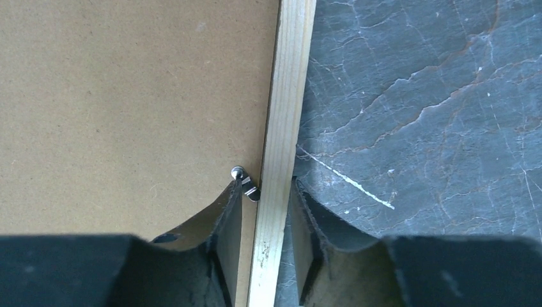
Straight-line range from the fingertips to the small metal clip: 1.3 cm.
